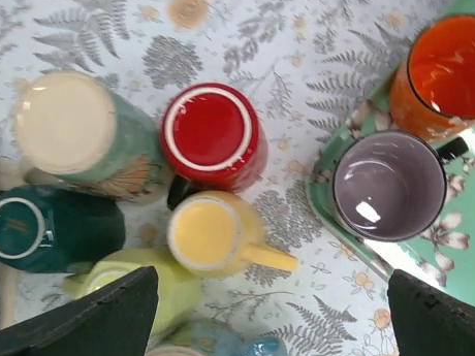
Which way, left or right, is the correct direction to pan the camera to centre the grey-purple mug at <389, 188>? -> right
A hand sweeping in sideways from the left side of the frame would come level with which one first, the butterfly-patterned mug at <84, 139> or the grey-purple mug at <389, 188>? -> the butterfly-patterned mug
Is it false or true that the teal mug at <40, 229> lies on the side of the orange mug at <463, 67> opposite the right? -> true
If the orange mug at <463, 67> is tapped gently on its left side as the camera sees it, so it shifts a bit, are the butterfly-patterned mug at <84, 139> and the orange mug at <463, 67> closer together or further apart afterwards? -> further apart
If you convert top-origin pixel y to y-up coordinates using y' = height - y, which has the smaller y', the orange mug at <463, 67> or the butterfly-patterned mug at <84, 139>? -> the butterfly-patterned mug
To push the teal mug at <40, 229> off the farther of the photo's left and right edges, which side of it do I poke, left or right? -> left
